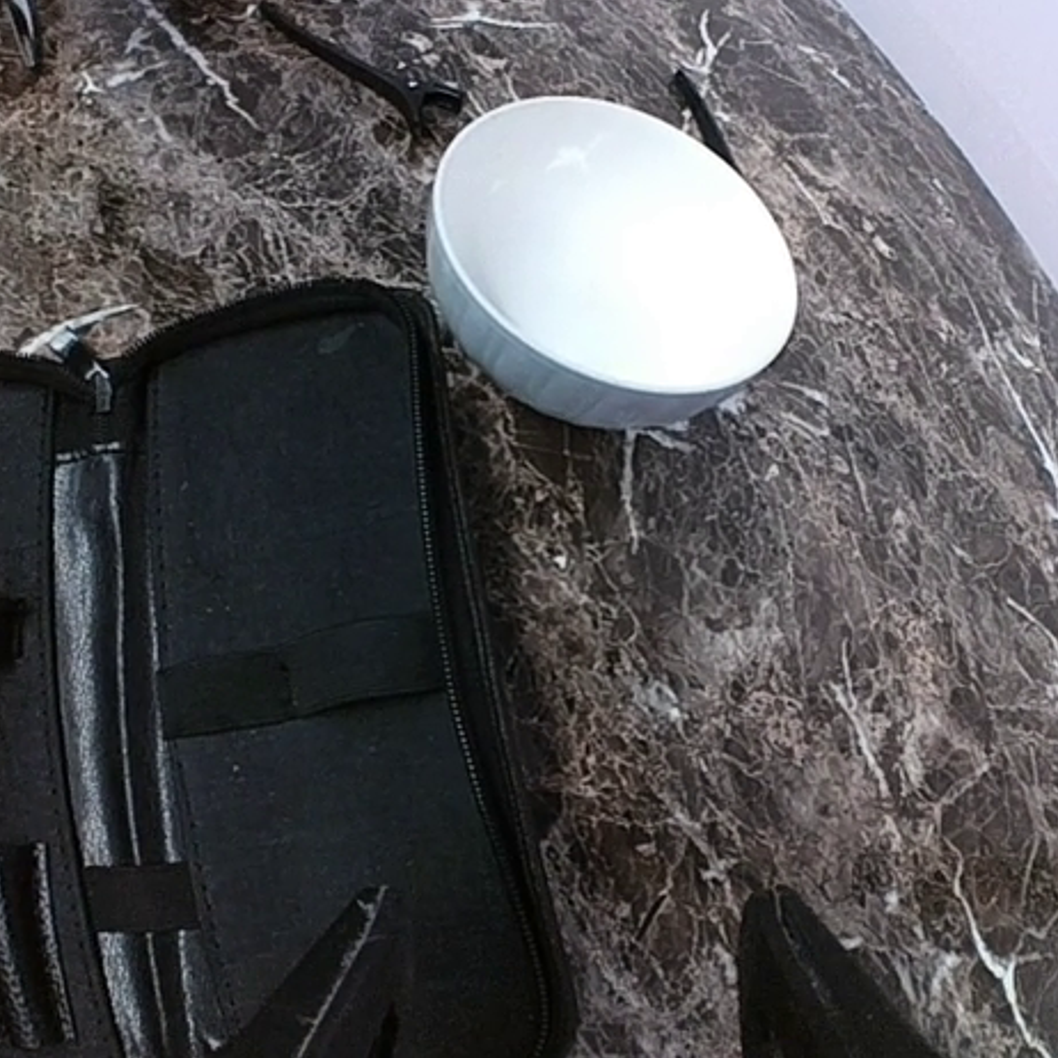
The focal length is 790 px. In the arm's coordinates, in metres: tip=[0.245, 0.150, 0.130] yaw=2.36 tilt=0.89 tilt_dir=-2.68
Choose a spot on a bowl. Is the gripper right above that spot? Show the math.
Bowl: at (612, 273)
Where the gripper would land: (439, 882)
Offset right in the image: about 0.052 m
Offset up in the image: about 0.200 m
Image right, in the arm's axes = (cos(yaw), sin(yaw)) = (cos(2.36), sin(2.36)) = (-0.710, 0.704)
Image up, in the arm's axes = (-sin(yaw), cos(yaw)) = (-0.704, -0.710)
Move = offset right * image right + offset up * image up = 0.052 * (-0.710, 0.704) + 0.200 * (-0.704, -0.710) = (-0.178, -0.105) m
Target = tip + move = (0.245, 0.150) + (-0.178, -0.105) = (0.067, 0.045) m
Distance to move = sqrt((-0.178)^2 + (-0.105)^2) = 0.207 m
Lined up (within 0.02 m)? 0.207 >= 0.02, so no
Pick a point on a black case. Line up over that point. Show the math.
Black case: at (195, 823)
Where the gripper would land: (439, 882)
Offset right in the image: about -0.060 m
Offset up in the image: about 0.009 m
Image right, in the arm's axes = (cos(yaw), sin(yaw)) = (cos(2.36), sin(2.36)) = (-0.710, 0.704)
Image up, in the arm's axes = (-sin(yaw), cos(yaw)) = (-0.704, -0.710)
Move = offset right * image right + offset up * image up = -0.060 * (-0.710, 0.704) + 0.009 * (-0.704, -0.710) = (0.036, -0.049) m
Target = tip + move = (0.245, 0.150) + (0.036, -0.049) = (0.281, 0.101) m
Distance to move = sqrt(0.036^2 + (-0.049)^2) = 0.061 m
Lined up to begin with (within 0.02 m)? 0.061 >= 0.02, so no
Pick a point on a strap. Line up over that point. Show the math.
Strap: at (379, 658)
Where the gripper would land: (439, 882)
Offset right in the image: about -0.017 m
Offset up in the image: about 0.054 m
Image right, in the arm's axes = (cos(yaw), sin(yaw)) = (cos(2.36), sin(2.36)) = (-0.710, 0.704)
Image up, in the arm's axes = (-sin(yaw), cos(yaw)) = (-0.704, -0.710)
Move = offset right * image right + offset up * image up = -0.017 * (-0.710, 0.704) + 0.054 * (-0.704, -0.710) = (-0.026, -0.050) m
Target = tip + move = (0.245, 0.150) + (-0.026, -0.050) = (0.219, 0.100) m
Distance to move = sqrt((-0.026)^2 + (-0.050)^2) = 0.056 m
Lined up to begin with (within 0.02 m)? 0.056 >= 0.02, so no
